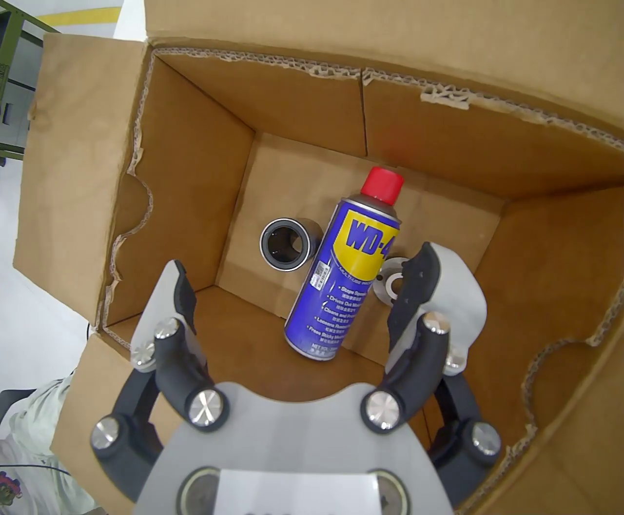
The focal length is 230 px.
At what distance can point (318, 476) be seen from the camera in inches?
1.74

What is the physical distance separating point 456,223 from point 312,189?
0.161m

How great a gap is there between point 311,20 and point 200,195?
19.5 cm

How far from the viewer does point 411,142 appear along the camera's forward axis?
6.81 inches

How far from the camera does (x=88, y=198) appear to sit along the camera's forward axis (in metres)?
0.173

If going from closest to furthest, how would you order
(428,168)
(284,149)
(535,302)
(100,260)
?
(535,302), (100,260), (428,168), (284,149)

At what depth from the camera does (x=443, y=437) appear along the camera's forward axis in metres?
0.067

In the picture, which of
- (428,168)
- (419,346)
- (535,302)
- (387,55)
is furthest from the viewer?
(428,168)

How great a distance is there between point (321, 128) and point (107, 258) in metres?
0.210

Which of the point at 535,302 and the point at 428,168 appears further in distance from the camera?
the point at 428,168

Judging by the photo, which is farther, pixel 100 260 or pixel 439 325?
pixel 100 260

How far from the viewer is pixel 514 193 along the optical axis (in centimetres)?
19.1

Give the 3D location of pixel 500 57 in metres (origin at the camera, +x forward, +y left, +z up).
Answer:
(0.083, -0.082, 0.077)

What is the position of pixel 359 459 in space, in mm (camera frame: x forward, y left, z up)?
(48, -13, -46)

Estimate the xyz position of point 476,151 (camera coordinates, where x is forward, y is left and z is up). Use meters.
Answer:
(0.148, -0.119, 0.065)

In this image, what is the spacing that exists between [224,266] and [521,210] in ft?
1.098

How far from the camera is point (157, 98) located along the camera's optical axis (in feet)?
0.566

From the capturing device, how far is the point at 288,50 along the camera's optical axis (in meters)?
0.116

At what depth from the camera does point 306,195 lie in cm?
28.0

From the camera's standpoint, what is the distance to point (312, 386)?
199mm

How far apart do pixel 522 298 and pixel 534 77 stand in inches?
5.20

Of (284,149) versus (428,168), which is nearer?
(428,168)

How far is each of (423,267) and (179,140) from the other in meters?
0.219
